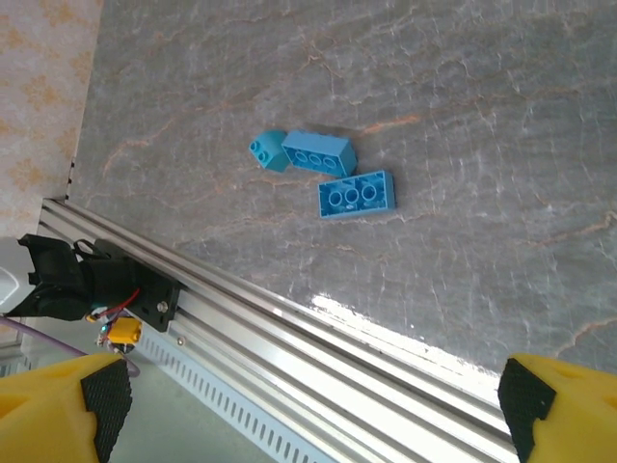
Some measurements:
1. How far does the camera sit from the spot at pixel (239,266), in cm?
About 41.8 centimeters.
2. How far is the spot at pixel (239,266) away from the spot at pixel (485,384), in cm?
They're about 26.2 centimeters apart.
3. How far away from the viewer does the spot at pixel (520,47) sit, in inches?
The depth is 10.9 inches.
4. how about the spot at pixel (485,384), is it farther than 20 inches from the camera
No
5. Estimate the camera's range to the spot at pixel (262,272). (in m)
Around 0.400 meters.
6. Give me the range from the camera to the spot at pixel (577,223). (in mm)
Depth: 253 millimeters.
